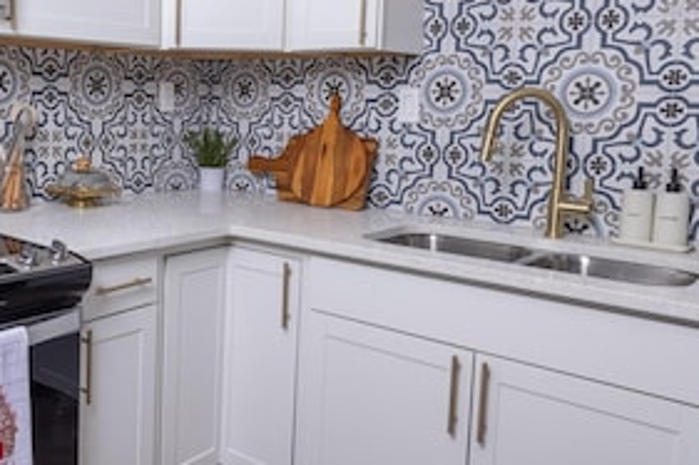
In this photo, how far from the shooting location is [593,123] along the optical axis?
2263mm

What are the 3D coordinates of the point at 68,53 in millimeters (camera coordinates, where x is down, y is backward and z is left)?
(-578, -2314, 904)

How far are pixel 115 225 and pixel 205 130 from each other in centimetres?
98

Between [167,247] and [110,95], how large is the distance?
2.63 ft

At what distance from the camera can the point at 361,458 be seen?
6.87ft

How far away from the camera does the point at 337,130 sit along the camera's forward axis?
8.57ft

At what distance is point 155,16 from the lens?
2.25m

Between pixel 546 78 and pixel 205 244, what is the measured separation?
106cm

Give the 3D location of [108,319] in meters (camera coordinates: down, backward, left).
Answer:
(0.22, -1.82, 0.60)

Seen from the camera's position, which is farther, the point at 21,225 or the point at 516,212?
the point at 516,212

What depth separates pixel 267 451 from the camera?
2.27 meters

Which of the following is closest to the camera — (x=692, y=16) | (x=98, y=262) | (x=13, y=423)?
(x=13, y=423)

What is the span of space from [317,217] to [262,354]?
462 millimetres

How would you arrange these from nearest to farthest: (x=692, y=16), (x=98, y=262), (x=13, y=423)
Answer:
(x=13, y=423)
(x=98, y=262)
(x=692, y=16)

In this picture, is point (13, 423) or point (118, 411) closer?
point (13, 423)

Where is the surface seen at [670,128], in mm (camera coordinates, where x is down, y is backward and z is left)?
(-273, -2169, -780)

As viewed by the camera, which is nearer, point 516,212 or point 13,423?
point 13,423

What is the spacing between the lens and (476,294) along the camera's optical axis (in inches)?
73.5

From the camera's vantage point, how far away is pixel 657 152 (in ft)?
7.19

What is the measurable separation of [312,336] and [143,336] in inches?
18.1

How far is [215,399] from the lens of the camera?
229cm

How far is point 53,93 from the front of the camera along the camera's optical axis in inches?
89.9

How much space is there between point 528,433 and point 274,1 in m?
1.41
